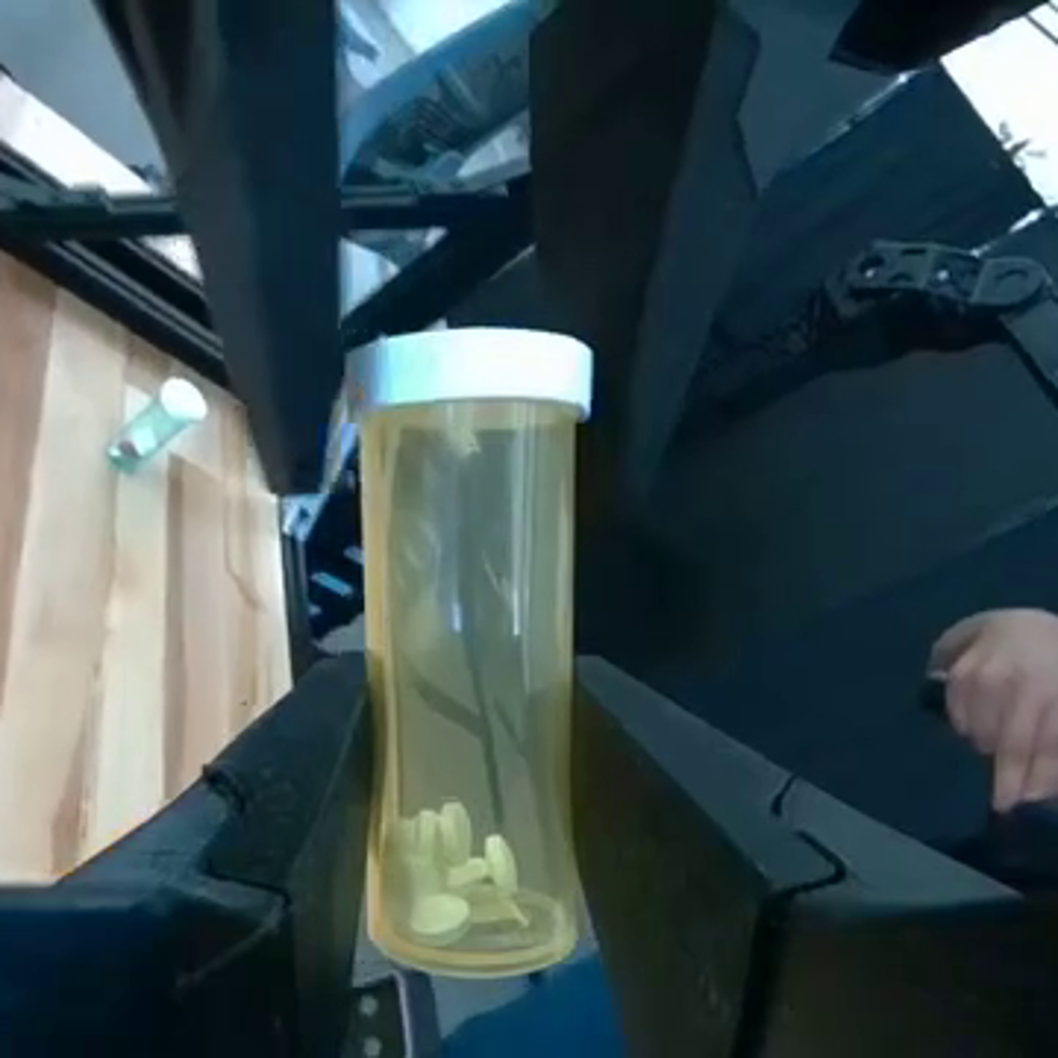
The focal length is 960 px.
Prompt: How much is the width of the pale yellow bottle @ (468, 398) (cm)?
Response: 2.1

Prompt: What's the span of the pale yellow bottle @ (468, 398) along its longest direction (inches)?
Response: 2.5

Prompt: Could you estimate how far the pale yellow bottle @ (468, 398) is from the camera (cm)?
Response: 9.3

